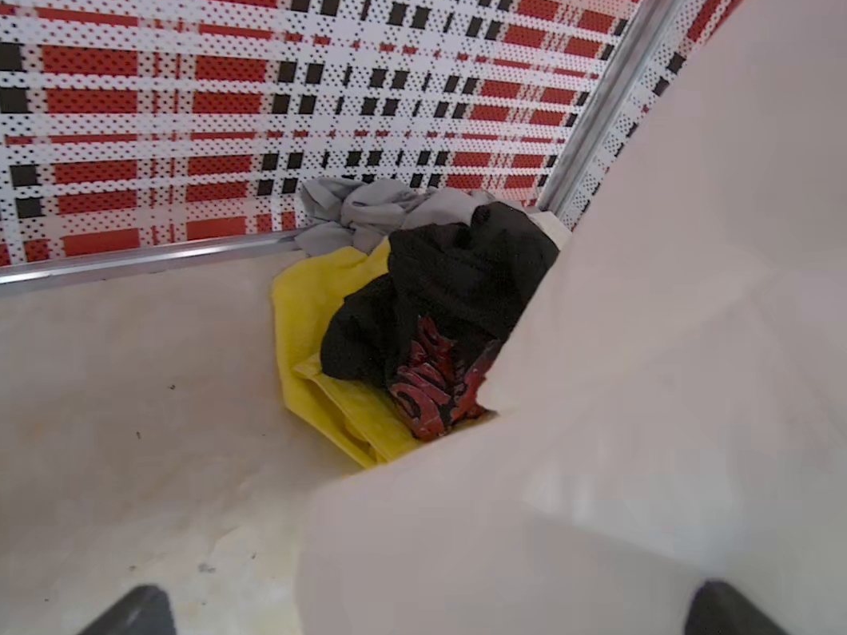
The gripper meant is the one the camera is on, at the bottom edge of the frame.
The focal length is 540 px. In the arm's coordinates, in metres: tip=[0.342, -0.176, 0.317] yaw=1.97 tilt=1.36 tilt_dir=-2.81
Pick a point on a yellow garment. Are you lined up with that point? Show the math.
Yellow garment: at (347, 409)
Spot straight below the gripper: below the image
Gap right in the image ≈ 0.012 m
Gap up in the image ≈ 0.258 m
Image right, in the arm's axes = (cos(yaw), sin(yaw)) = (cos(1.97), sin(1.97)) = (-0.389, 0.921)
Image up, in the arm's axes = (-sin(yaw), cos(yaw)) = (-0.921, -0.389)
Move = gap right × image right + gap up × image up = 0.012 × (-0.389, 0.921) + 0.258 × (-0.921, -0.389) = (-0.242, -0.089) m
Goal = tip + move = (0.342, -0.176) + (-0.242, -0.089) = (0.100, -0.265) m
Length of the move = √((-0.242)² + (-0.089)²) = 0.258 m
Lined up (within 0.02 m)? 0.258 ≥ 0.02, so no
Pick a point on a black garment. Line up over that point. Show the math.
Black garment: at (415, 336)
Spot straight below the gripper: below the image
Gap right in the image ≈ 0.055 m
Gap up in the image ≈ 0.294 m
Image right, in the arm's axes = (cos(yaw), sin(yaw)) = (cos(1.97), sin(1.97)) = (-0.389, 0.921)
Image up, in the arm's axes = (-sin(yaw), cos(yaw)) = (-0.921, -0.389)
Move = gap right × image right + gap up × image up = 0.055 × (-0.389, 0.921) + 0.294 × (-0.921, -0.389) = (-0.292, -0.064) m
Goal = tip + move = (0.342, -0.176) + (-0.292, -0.064) = (0.050, -0.240) m
Length of the move = √((-0.292)² + (-0.064)²) = 0.299 m
Lined up already (within 0.02 m)? 0.299 ≥ 0.02, so no
